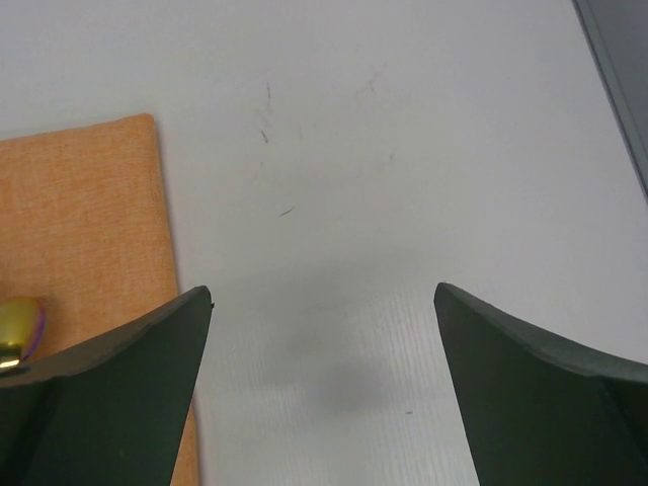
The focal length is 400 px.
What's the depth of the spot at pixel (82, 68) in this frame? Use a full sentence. From where the picture was taken, the spot at pixel (82, 68) is about 343 millimetres away.
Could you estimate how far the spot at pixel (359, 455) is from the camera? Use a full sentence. Along the camera's viewing axis, the spot at pixel (359, 455) is 272 millimetres out.
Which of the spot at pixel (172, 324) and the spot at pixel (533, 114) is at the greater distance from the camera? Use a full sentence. Of the two, the spot at pixel (172, 324) and the spot at pixel (533, 114), the farther is the spot at pixel (533, 114).
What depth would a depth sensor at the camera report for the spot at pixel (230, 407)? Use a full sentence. From the viewpoint of this photo, the spot at pixel (230, 407) is 279 millimetres away.
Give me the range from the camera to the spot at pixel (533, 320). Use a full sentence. Seen from the camera, the spot at pixel (533, 320) lies at a depth of 291 millimetres.
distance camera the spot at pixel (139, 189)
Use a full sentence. The spot at pixel (139, 189) appears at a camera distance of 296 millimetres.
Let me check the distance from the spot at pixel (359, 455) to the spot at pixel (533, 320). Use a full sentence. Between the spot at pixel (359, 455) and the spot at pixel (533, 320), the distance is 159 millimetres.
